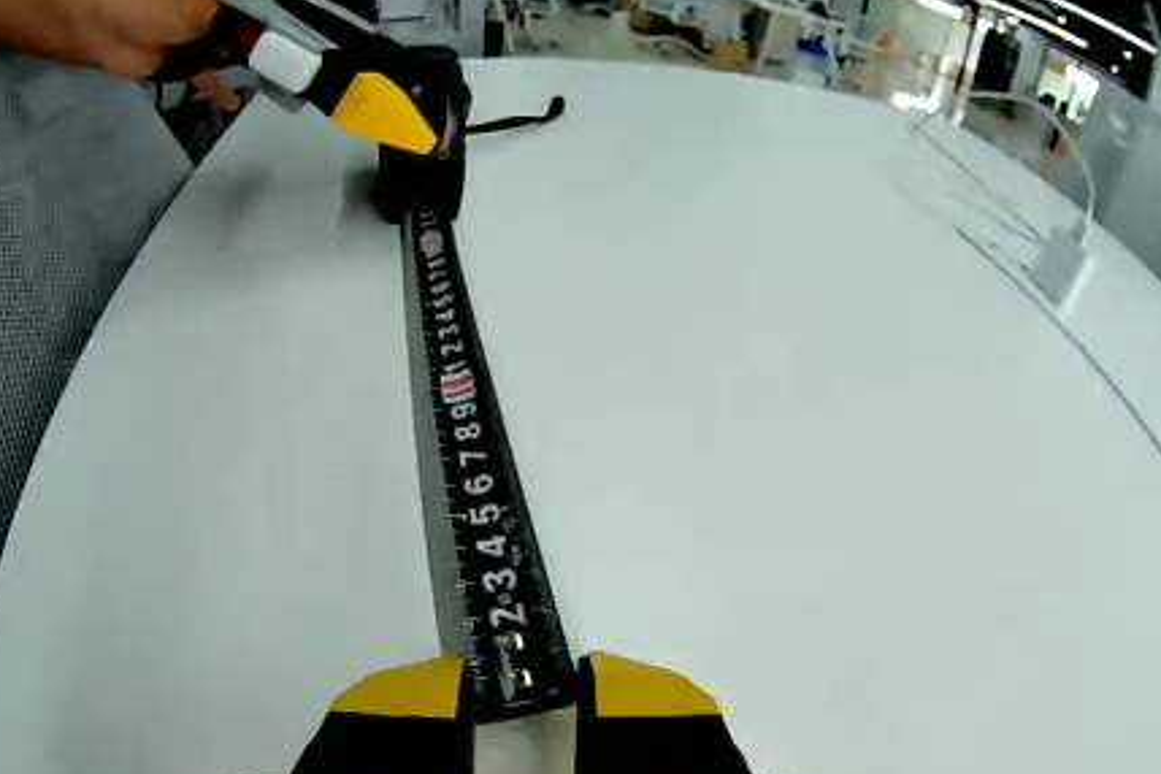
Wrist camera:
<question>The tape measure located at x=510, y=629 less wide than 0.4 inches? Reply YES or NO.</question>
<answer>NO</answer>
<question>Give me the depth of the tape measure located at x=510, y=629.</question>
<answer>12.0 centimetres</answer>
